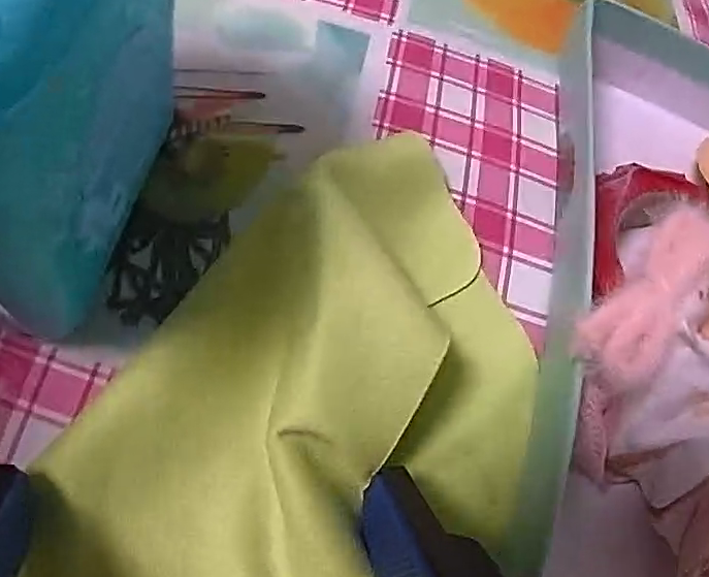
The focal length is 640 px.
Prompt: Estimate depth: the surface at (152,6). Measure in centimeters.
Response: 9.4 centimeters

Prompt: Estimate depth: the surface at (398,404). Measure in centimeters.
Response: 12.1 centimeters

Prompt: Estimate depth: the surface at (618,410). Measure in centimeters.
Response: 11.2 centimeters

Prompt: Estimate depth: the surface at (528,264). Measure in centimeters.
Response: 15.6 centimeters

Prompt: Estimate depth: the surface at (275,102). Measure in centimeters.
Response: 16.2 centimeters

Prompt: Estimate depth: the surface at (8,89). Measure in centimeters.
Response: 5.8 centimeters

